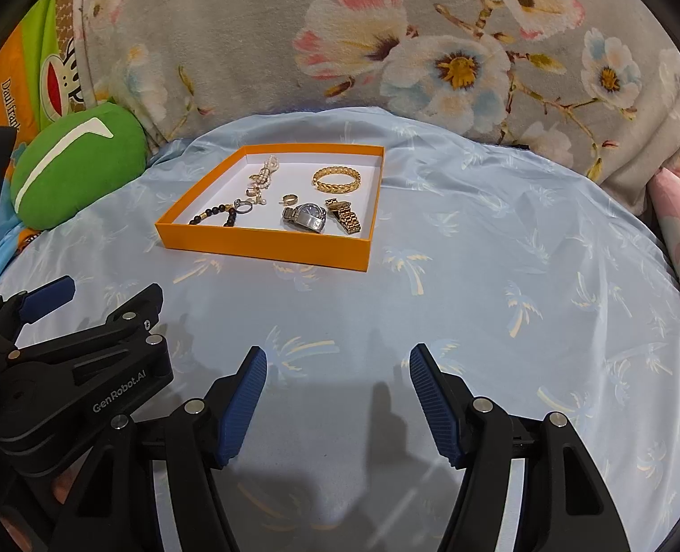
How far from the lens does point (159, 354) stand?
8.4cm

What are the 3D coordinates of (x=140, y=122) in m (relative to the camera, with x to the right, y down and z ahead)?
(-0.437, -0.343, 0.419)

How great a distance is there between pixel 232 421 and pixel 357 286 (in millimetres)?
143

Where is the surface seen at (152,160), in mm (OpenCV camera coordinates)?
(-408, -255, 462)

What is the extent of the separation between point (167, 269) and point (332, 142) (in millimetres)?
280

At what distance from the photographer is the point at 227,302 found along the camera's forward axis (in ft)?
0.616

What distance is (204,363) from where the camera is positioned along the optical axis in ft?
0.488

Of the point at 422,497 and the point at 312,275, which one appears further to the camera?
the point at 312,275

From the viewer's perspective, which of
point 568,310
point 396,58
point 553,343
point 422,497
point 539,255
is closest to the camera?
point 422,497

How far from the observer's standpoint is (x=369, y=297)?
0.634 ft

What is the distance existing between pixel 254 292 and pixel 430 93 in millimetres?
404

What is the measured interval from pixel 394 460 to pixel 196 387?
11.6cm

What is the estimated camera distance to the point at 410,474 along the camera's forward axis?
0.340 ft

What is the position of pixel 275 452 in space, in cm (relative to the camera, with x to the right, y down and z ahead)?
(-3.1, 8.6, 11.2)

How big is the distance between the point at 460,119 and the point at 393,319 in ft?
1.304

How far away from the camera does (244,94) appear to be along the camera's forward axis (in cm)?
39.4

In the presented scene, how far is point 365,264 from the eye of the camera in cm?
20.9

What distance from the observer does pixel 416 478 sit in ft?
0.335

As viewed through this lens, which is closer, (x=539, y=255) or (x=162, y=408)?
(x=162, y=408)

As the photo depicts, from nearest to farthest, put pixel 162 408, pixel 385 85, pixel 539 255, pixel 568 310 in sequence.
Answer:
1. pixel 162 408
2. pixel 568 310
3. pixel 539 255
4. pixel 385 85

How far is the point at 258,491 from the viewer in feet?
0.316

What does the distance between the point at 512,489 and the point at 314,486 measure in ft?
0.335
